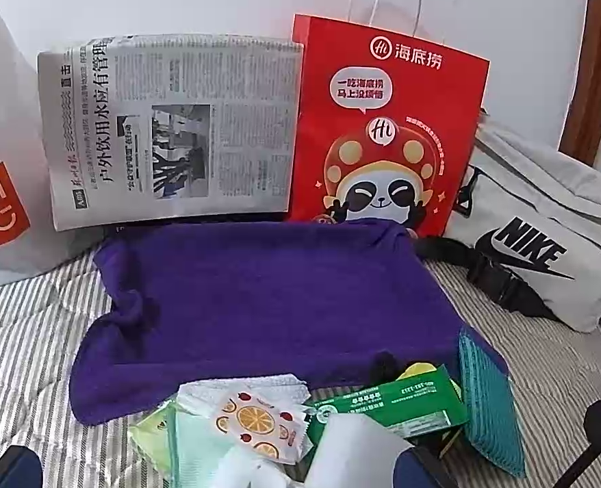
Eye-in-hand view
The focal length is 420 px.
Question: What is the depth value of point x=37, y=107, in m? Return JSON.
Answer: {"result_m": 0.340}

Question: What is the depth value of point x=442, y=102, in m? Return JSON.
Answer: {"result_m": 0.476}

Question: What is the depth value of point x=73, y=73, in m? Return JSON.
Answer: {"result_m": 0.362}

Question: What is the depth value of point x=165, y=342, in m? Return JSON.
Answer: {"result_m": 0.352}

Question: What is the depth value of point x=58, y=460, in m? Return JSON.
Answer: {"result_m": 0.238}

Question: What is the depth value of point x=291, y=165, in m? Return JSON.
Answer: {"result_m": 0.478}

